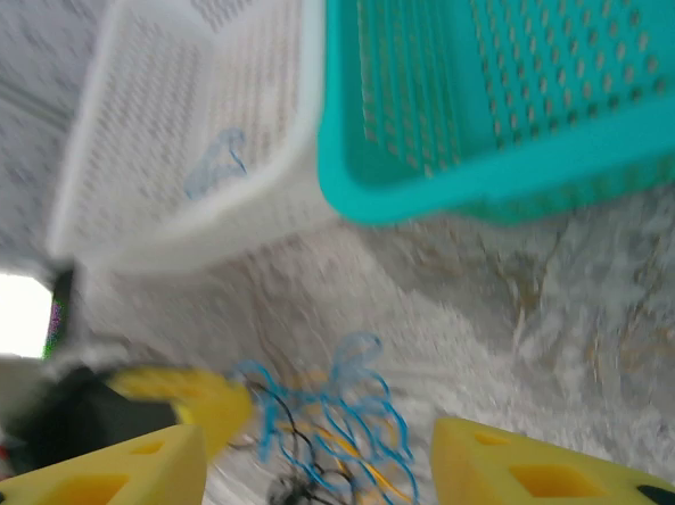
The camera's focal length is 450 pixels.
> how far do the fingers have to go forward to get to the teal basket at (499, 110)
7.7 inches
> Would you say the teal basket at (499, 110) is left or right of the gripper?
right
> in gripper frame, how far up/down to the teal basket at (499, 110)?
up 1.9 inches
